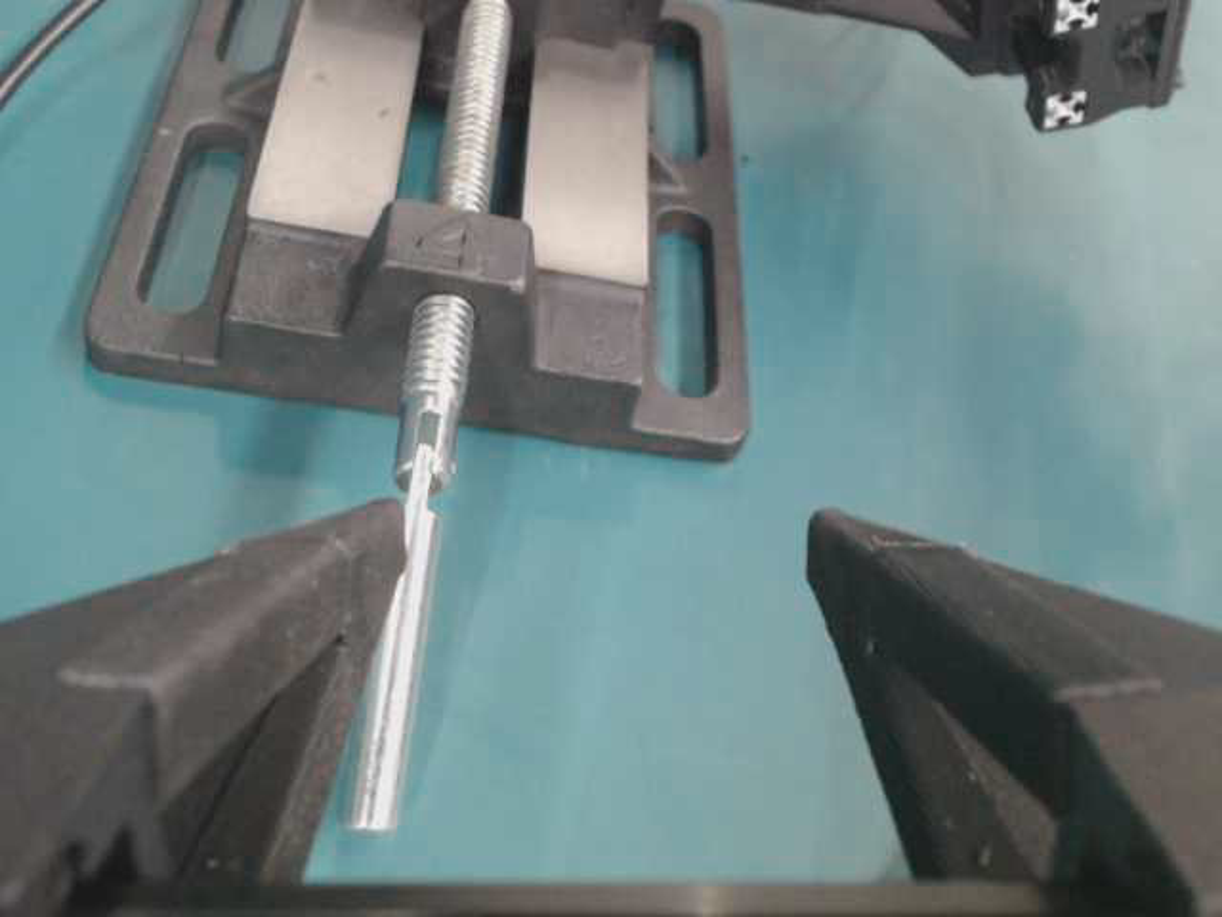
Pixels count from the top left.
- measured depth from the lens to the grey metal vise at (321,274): 28.0 centimetres
